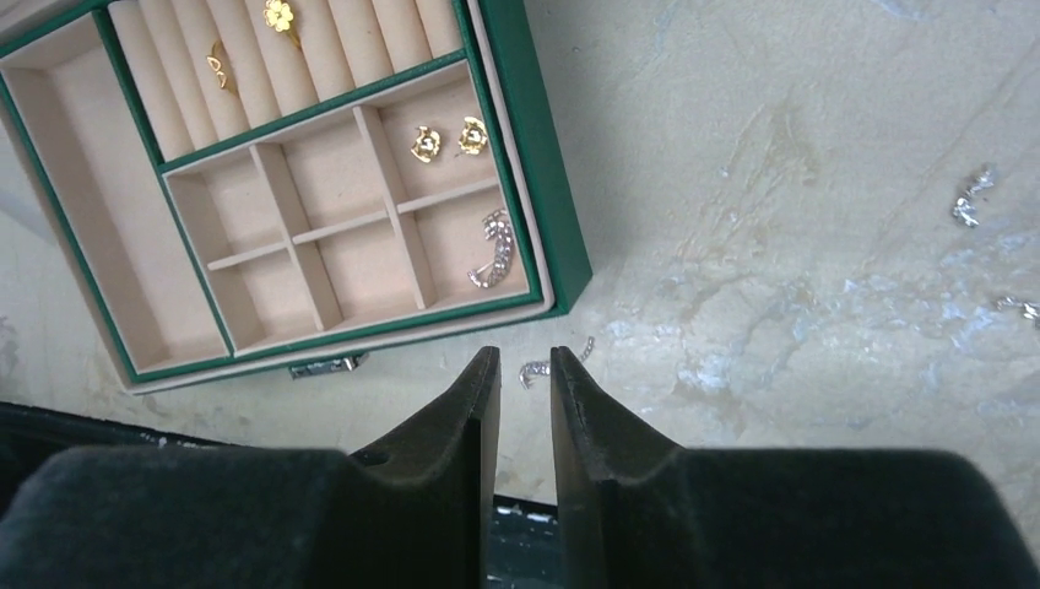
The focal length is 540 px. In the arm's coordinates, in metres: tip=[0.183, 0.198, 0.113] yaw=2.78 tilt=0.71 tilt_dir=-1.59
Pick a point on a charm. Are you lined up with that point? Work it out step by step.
Charm: at (427, 141)
Going straight down, the gripper lands at: (560, 316)
Error right in the picture ≈ -0.054 m
Error up in the picture ≈ 0.062 m
Picture right, in the arm's axes = (cos(yaw), sin(yaw)) = (cos(2.78), sin(2.78)) = (-0.935, 0.354)
Picture up, in the arm's axes = (-sin(yaw), cos(yaw)) = (-0.354, -0.935)
Move = error right × picture right + error up × picture up = -0.054 × (-0.935, 0.354) + 0.062 × (-0.354, -0.935) = (0.029, -0.077) m
Goal = tip + move = (0.183, 0.198) + (0.029, -0.077) = (0.212, 0.121) m
Distance to move = √(0.029² + (-0.077)²) = 0.082 m
Lined up (within 0.02 m)? 0.082 ≥ 0.02, so no
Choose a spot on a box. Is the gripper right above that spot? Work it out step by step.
Box: at (272, 246)
Going straight down, the gripper lands at: (560, 316)
Error right in the picture ≈ -0.121 m
Error up in the picture ≈ 0.021 m
Picture right, in the arm's axes = (cos(yaw), sin(yaw)) = (cos(2.78), sin(2.78)) = (-0.935, 0.354)
Picture up, in the arm's axes = (-sin(yaw), cos(yaw)) = (-0.354, -0.935)
Move = error right × picture right + error up × picture up = -0.121 × (-0.935, 0.354) + 0.021 × (-0.354, -0.935) = (0.106, -0.062) m
Goal = tip + move = (0.183, 0.198) + (0.106, -0.062) = (0.289, 0.136) m
Distance to move = √(0.106² + (-0.062)²) = 0.123 m
Lined up (within 0.02 m)? 0.123 ≥ 0.02, so no
